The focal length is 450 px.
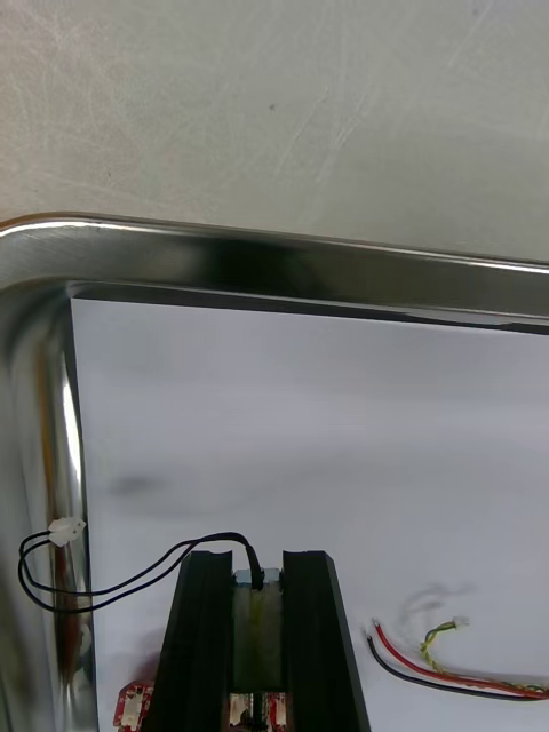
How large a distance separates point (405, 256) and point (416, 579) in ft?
0.430

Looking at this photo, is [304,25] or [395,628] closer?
[304,25]

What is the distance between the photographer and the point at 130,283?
0.086m

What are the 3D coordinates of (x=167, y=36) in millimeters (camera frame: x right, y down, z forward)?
(-21, -68, 95)

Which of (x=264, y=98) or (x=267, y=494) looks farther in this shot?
(x=267, y=494)

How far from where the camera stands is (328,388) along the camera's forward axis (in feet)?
0.421

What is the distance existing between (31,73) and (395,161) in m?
0.084

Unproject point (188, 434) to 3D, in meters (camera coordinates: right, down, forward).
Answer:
(-0.022, 0.023, 0.130)

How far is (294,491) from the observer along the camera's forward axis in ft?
0.468

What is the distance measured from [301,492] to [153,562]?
0.181ft

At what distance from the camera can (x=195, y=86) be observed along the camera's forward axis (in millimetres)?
99

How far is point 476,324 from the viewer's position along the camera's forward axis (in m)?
0.124

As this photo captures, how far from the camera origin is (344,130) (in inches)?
4.16

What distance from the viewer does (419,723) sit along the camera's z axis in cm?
20.2

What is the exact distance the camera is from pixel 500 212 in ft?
0.382

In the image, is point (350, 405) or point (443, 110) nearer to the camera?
point (443, 110)

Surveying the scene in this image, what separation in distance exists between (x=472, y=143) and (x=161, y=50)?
0.076 metres

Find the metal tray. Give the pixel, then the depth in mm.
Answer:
[285,257], 85 mm

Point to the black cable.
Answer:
(69, 532)
